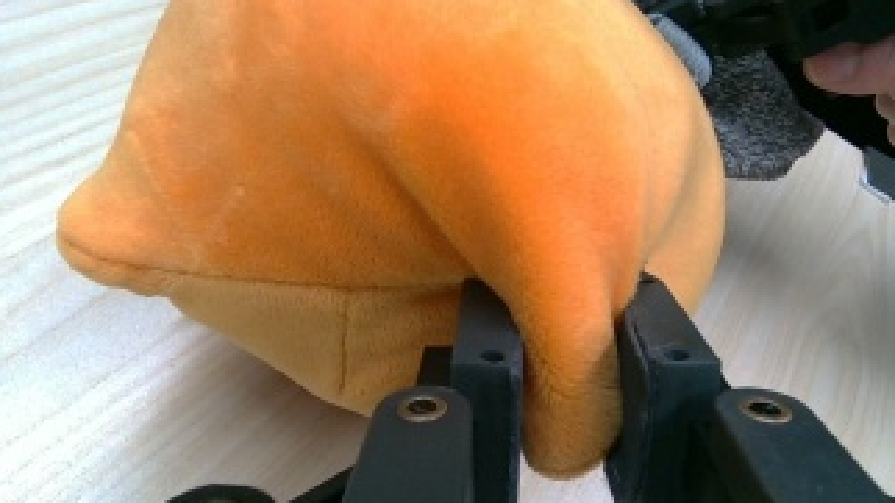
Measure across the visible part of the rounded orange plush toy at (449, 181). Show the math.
Physical span ≈ 10.5 cm
Opposite edges: (157, 30), (692, 307)
Span in the image = √((692 − 157)² + (307 − 30)²) = 602 px
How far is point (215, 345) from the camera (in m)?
0.162
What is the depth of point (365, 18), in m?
0.079
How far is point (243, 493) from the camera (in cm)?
6.1
